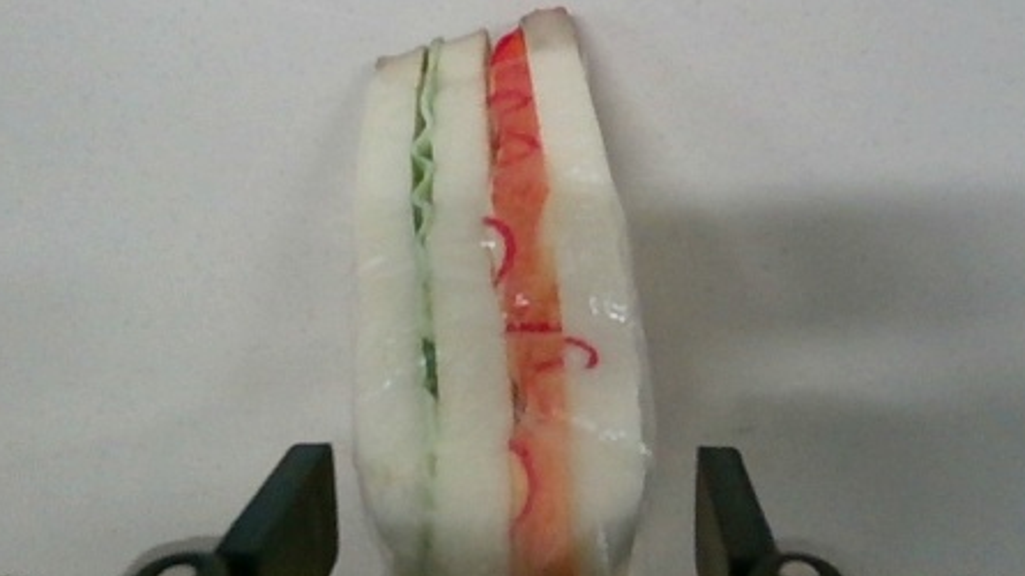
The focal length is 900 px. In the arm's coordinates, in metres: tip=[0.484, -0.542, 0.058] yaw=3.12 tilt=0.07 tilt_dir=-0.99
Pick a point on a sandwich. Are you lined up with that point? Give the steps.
Sandwich: pixel (498, 365)
Where the gripper would land: (520, 479)
Error right in the picture: about -0.002 m
Error up in the picture: about 0.025 m
Picture right, in the arm's axes = (cos(yaw), sin(yaw)) = (cos(3.12), sin(3.12)) = (-1.000, 0.022)
Picture up, in the arm's axes = (-sin(yaw), cos(yaw)) = (-0.022, -1.000)
Move = error right * picture right + error up * picture up = -0.002 * (-1.000, 0.022) + 0.025 * (-0.022, -1.000) = (0.001, -0.025) m
Goal = tip + move = (0.484, -0.542) + (0.001, -0.025) = (0.485, -0.567) m
Length of the move = sqrt(0.001^2 + (-0.025)^2) = 0.025 m
Lined up (within 0.02 m)? 0.025 >= 0.02, so no
